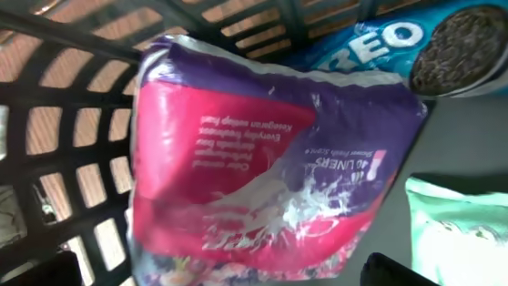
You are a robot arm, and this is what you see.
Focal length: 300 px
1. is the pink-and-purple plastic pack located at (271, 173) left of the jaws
no
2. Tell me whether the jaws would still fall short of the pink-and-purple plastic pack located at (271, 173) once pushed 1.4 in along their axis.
yes
